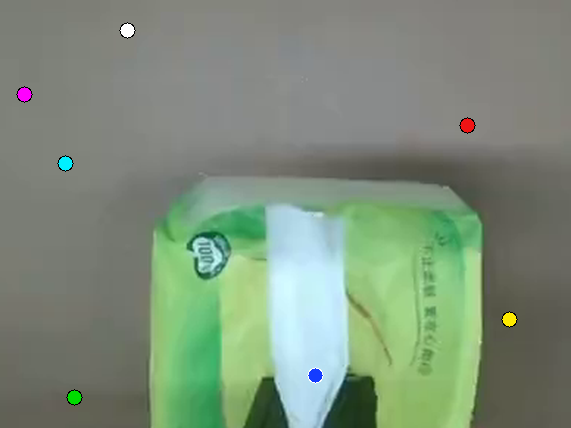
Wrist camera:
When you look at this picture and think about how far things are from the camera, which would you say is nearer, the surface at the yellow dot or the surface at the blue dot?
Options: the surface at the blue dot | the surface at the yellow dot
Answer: the surface at the blue dot
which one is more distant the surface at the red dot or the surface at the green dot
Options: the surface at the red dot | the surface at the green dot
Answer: the surface at the green dot
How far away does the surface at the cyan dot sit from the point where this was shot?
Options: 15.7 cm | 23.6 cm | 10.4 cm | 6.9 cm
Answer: 23.6 cm
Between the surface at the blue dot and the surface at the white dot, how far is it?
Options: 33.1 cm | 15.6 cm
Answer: 15.6 cm
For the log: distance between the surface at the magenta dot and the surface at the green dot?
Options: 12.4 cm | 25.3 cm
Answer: 12.4 cm
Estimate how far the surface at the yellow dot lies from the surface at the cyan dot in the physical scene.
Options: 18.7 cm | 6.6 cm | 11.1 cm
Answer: 18.7 cm
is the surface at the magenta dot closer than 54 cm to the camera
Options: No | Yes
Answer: Yes
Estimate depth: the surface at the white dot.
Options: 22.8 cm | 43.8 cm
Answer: 22.8 cm
